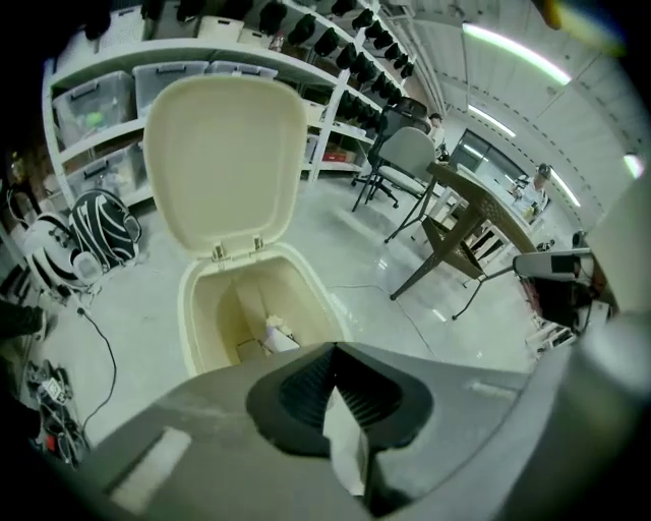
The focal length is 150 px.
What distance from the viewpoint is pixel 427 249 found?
53.57 inches

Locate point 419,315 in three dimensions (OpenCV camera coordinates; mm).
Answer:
(512, 280, 805)

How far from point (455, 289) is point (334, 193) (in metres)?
1.45

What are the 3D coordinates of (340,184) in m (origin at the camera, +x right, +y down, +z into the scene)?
(0.113, -1.020, 1.759)

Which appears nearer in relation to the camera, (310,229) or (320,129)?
(310,229)

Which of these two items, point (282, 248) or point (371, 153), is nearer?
point (282, 248)

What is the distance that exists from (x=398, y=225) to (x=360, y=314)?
1.16 meters

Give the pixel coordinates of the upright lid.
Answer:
(227, 154)

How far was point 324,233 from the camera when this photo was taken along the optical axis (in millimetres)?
1027

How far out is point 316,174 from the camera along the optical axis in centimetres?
154.3

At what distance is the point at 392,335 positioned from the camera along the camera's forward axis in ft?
2.23

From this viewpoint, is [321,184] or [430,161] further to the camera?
[321,184]

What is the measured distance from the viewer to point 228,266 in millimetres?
233

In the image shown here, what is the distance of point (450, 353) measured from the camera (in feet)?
2.25

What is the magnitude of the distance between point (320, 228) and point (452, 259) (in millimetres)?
817

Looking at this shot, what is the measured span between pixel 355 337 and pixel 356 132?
2158 mm

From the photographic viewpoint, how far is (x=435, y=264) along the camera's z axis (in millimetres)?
657

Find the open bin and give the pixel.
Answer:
(193, 316)

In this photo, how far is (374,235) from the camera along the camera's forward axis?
3.949 feet
